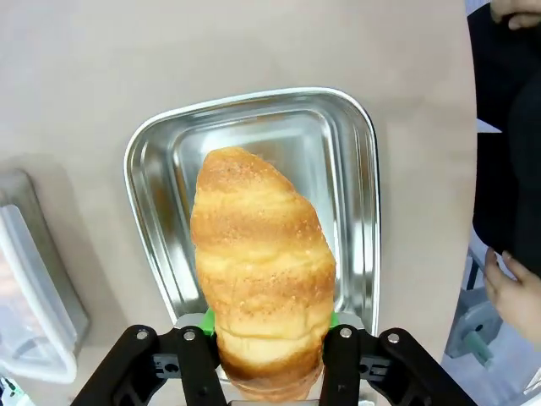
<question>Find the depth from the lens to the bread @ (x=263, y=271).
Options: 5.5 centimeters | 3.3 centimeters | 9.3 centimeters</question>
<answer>9.3 centimeters</answer>
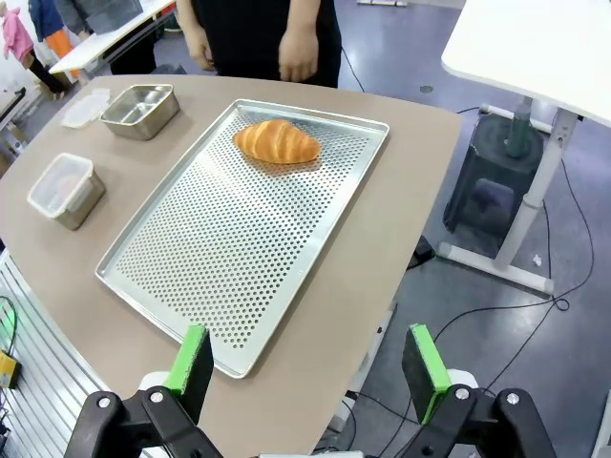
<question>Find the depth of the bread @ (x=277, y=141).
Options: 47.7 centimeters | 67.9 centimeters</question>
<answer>47.7 centimeters</answer>
